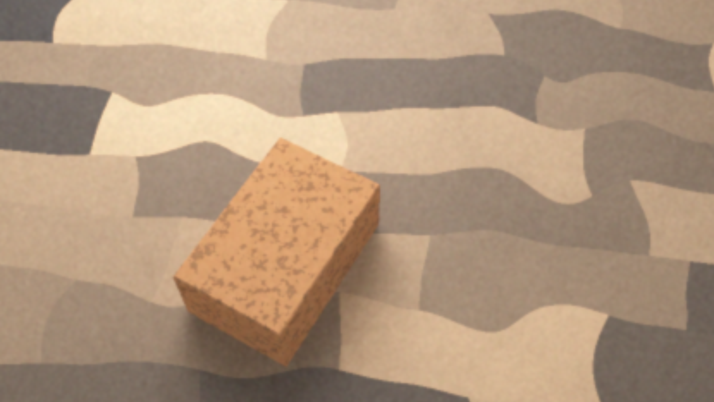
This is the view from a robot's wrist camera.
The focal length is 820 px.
I'd like the distance from the camera to the box at [279, 249].
[A] 122 centimeters
[B] 40 centimeters
[C] 70 centimeters
=> [B]
Is pixel [248, 69] nearer the camera than pixel [494, 334], or is it the reverse?
[A] pixel [494, 334]
[B] pixel [248, 69]
=> [A]
Pixel [489, 351] closer than 72 centimeters to the lens?
[A] Yes
[B] No
=> [A]
